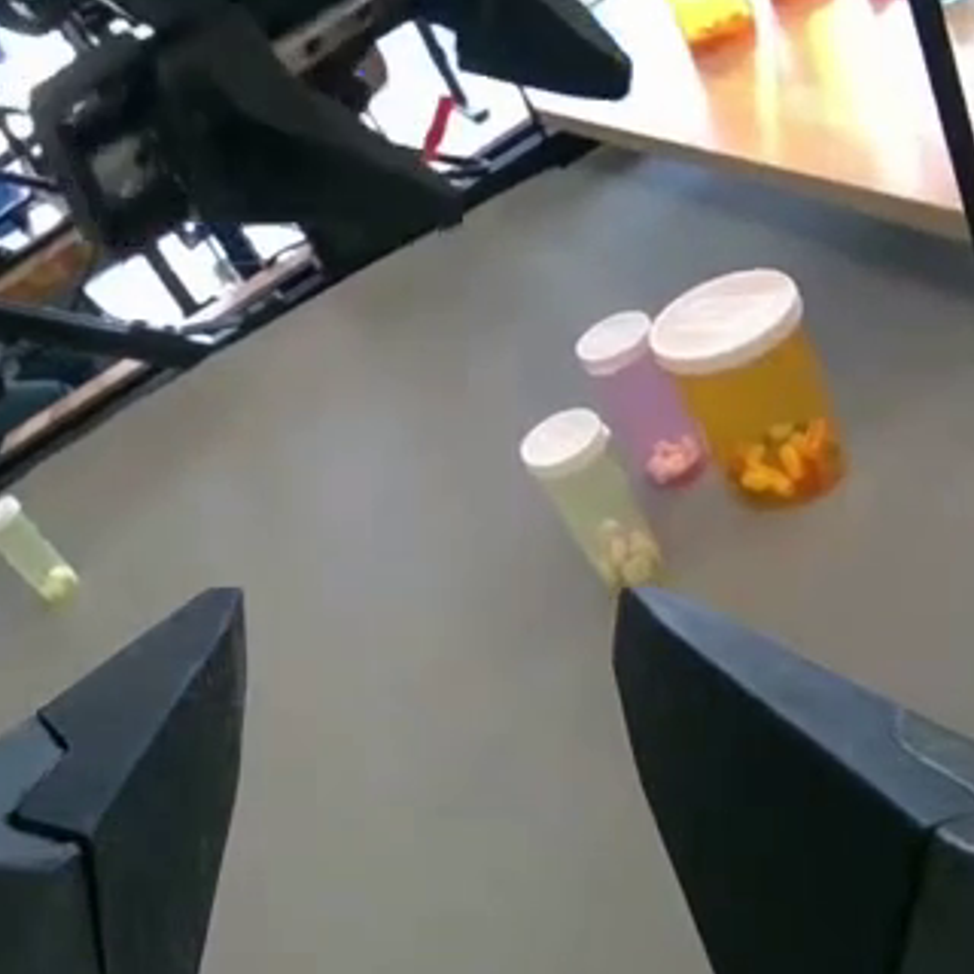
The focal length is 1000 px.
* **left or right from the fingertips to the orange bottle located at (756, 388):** right
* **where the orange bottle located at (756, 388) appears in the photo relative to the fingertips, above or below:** above
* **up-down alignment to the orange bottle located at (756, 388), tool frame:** down by 2.1 cm
